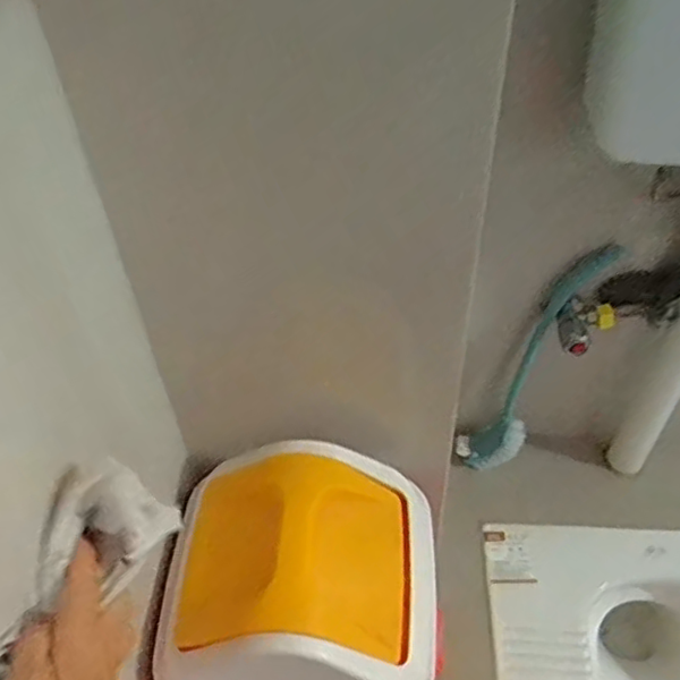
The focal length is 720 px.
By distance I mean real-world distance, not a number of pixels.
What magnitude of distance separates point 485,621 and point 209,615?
45.9 cm

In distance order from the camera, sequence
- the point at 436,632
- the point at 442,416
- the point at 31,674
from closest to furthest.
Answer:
the point at 31,674
the point at 436,632
the point at 442,416

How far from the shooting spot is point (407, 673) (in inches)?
21.52

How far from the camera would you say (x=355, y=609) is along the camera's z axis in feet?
1.838

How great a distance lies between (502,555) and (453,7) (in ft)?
2.368

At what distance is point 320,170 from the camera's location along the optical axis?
604mm

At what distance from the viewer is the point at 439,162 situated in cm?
49.9

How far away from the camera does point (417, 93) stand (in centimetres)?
48.2

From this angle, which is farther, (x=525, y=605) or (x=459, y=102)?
(x=525, y=605)

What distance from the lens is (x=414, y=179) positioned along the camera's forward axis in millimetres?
532

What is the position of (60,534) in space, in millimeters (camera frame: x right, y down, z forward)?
(-158, 110, 409)

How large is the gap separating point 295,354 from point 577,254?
367mm

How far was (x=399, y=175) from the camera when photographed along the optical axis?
1.778ft

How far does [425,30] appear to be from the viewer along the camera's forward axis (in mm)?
452

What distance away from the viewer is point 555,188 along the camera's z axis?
76.8 cm

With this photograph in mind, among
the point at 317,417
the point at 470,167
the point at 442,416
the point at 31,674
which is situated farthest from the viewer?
the point at 317,417

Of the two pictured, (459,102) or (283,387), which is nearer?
(459,102)

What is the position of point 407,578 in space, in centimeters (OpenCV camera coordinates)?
(5.5, 19.6, 59.3)

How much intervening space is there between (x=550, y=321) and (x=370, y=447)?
0.319 m

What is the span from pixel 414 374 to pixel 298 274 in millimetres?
141

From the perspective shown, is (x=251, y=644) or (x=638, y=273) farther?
(x=638, y=273)

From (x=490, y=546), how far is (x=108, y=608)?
0.659m

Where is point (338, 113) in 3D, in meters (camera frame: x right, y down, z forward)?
(-0.001, -0.176, 0.562)
